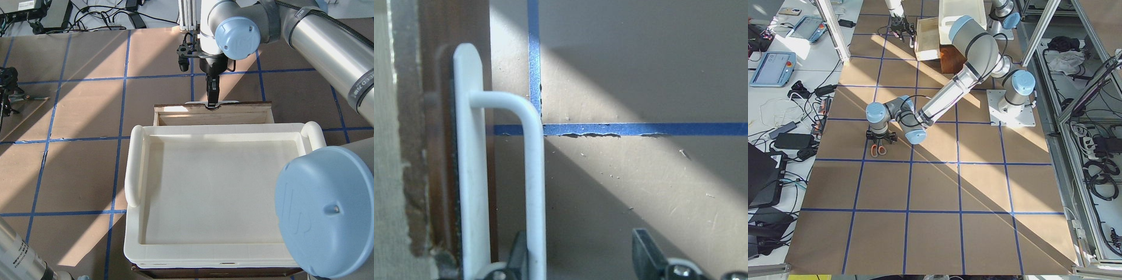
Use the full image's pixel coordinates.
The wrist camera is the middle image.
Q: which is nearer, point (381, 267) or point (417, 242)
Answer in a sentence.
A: For point (381, 267) versus point (417, 242), closer to the camera is point (417, 242).
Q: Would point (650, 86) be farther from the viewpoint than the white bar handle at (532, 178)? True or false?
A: true
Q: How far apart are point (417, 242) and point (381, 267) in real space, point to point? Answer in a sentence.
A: The Euclidean distance from point (417, 242) to point (381, 267) measures 61 millimetres.
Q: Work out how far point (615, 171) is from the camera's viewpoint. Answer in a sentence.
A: By my estimate, point (615, 171) is 236 millimetres from the camera.
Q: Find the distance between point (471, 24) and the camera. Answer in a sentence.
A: From the lens, point (471, 24) is about 152 millimetres away.
